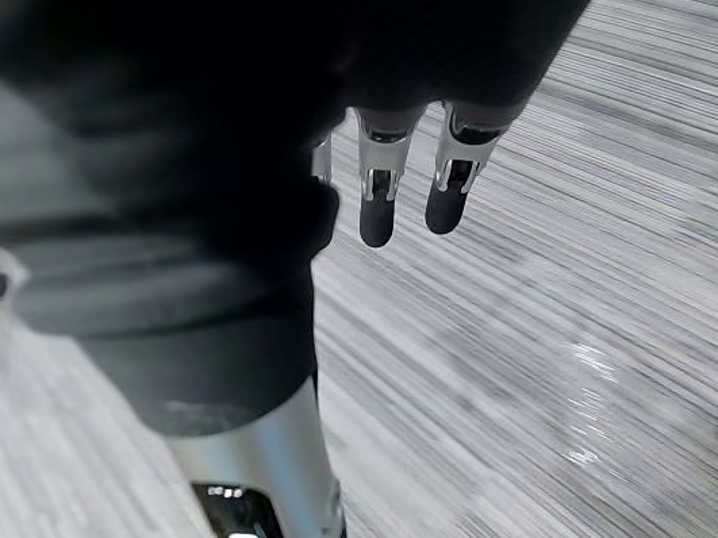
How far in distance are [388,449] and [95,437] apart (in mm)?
843

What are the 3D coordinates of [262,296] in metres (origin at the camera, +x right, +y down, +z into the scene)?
(-0.014, 0.004, 0.060)

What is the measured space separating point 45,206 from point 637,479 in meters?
0.631

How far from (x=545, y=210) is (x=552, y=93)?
0.180 m

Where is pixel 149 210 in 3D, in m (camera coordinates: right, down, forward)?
(-0.026, -0.007, 0.052)

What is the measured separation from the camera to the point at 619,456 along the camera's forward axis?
0.494 meters

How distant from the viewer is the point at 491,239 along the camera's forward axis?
2.048ft

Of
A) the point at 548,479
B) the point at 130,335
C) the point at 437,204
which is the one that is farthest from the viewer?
the point at 548,479

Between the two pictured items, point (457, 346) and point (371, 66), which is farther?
point (457, 346)

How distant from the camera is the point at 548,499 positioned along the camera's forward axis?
509 millimetres

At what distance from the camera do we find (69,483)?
41.57 inches

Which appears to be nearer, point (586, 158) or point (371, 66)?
point (371, 66)

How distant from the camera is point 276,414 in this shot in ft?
0.235

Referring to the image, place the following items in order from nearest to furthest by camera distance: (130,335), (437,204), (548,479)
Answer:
(130,335) → (437,204) → (548,479)

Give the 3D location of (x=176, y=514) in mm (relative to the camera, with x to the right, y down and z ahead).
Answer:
(-387, 521, 815)

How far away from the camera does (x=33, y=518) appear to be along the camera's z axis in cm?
114.7

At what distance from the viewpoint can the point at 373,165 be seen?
14.9 cm

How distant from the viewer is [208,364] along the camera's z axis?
62mm

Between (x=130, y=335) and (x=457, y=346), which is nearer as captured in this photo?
(x=130, y=335)

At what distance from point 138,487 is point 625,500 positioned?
0.960 meters

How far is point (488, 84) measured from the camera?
0.081m

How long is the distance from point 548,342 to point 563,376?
4.8cm

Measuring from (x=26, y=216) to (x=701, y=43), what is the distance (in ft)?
2.454
